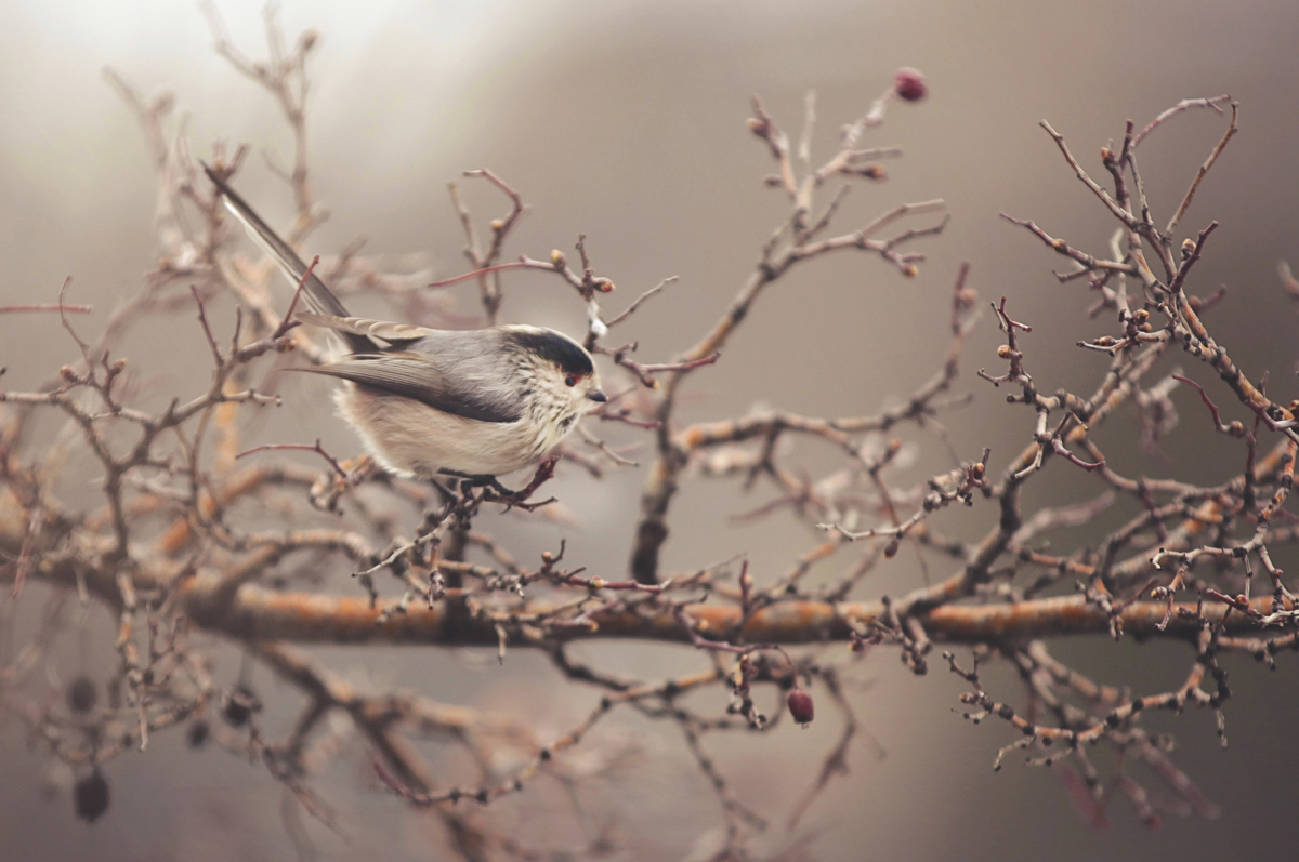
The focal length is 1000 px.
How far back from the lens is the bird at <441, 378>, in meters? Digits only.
0.270

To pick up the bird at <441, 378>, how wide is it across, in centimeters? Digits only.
4.3

